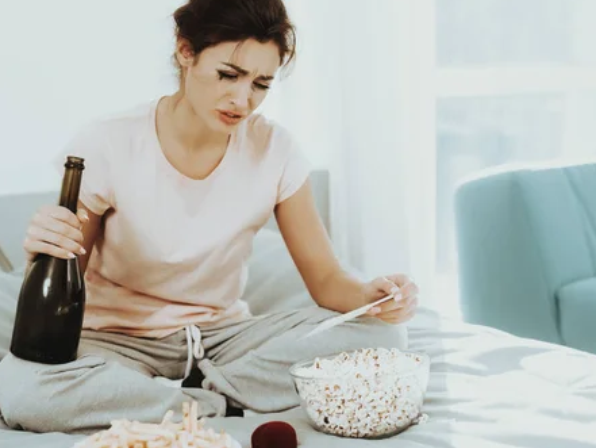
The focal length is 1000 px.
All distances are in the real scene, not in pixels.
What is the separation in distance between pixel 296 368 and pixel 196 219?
41 cm

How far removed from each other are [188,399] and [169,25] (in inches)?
56.1

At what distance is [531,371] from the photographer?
1670 mm

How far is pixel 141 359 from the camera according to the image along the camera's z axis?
1.77m

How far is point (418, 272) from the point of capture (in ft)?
10.5

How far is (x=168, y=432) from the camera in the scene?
4.09 feet

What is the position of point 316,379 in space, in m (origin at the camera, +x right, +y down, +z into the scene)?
(0.03, 0.22, 1.40)

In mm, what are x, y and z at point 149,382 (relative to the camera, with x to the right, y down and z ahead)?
(-224, 238, 1524)

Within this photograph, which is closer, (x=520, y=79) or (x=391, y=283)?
(x=391, y=283)

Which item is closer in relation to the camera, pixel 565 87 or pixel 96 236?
pixel 96 236

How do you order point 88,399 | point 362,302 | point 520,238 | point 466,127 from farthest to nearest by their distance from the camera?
1. point 466,127
2. point 520,238
3. point 362,302
4. point 88,399

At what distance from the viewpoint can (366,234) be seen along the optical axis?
3111 mm

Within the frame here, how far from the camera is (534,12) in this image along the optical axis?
3753mm

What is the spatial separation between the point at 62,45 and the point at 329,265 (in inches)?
44.5

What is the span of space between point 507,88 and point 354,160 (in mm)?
857

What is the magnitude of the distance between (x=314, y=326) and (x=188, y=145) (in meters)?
0.41

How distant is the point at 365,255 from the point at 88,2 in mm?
1117

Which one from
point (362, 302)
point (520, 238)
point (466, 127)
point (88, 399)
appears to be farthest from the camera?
point (466, 127)

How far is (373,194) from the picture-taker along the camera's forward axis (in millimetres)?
3102

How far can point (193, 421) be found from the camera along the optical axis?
4.18 feet

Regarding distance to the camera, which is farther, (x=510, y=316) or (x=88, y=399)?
(x=510, y=316)

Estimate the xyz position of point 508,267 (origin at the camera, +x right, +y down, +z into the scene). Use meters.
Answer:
(0.57, 0.12, 2.67)

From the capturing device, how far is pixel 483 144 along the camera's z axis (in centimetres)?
373
